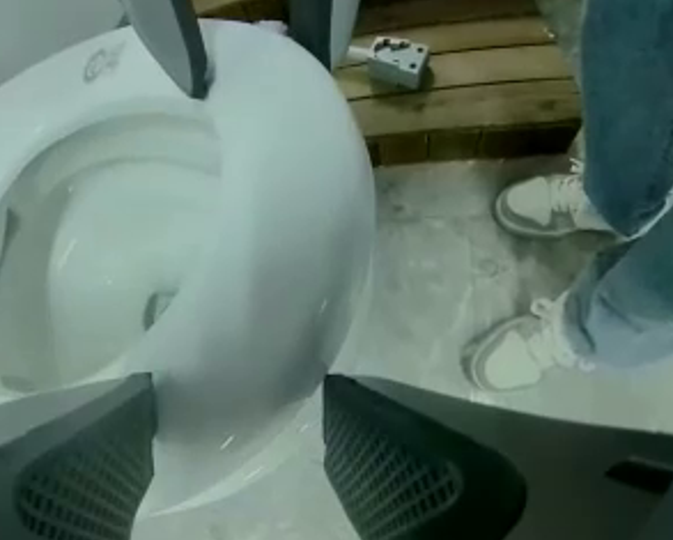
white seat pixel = <276, 224>
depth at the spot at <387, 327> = 23.6 inches
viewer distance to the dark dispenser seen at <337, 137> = Not in view
